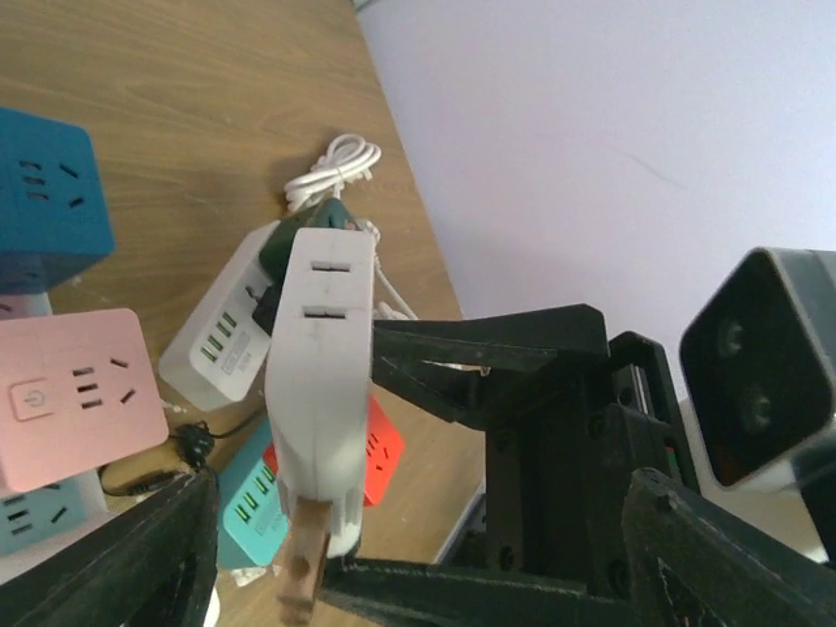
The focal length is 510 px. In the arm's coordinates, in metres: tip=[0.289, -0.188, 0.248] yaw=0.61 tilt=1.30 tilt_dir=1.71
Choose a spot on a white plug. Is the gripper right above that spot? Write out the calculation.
White plug: at (320, 349)
Where the gripper would land: (349, 514)
Error right in the image ≈ -0.022 m
Error up in the image ≈ 0.025 m
Image right, in the arm's axes = (cos(yaw), sin(yaw)) = (cos(0.61), sin(0.61)) = (0.820, 0.573)
Image up, in the arm's axes = (-sin(yaw), cos(yaw)) = (-0.573, 0.820)
Move = error right × image right + error up × image up = -0.022 × (0.820, 0.573) + 0.025 × (-0.573, 0.820) = (-0.032, 0.008) m
New position = tip + move = (0.289, -0.188) + (-0.032, 0.008) = (0.257, -0.180) m
Length of the move = √((-0.032)² + 0.008²) = 0.033 m
Lined up (within 0.02 m)? 0.033 ≥ 0.02, so no
